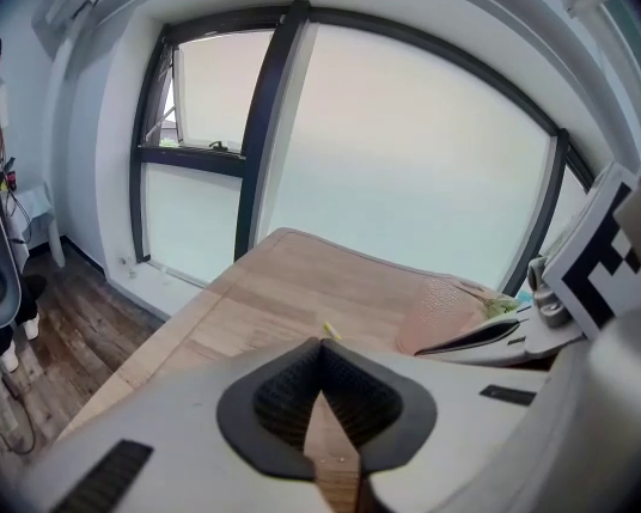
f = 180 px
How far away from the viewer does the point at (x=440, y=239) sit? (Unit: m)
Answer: 0.848 m
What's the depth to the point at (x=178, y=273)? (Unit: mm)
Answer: 1096 mm
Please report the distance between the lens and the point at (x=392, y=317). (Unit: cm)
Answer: 28.7 cm
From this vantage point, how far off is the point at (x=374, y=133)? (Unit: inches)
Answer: 27.4 in
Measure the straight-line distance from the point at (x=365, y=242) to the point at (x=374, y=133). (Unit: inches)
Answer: 20.6 in
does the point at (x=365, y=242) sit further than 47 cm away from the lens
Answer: Yes
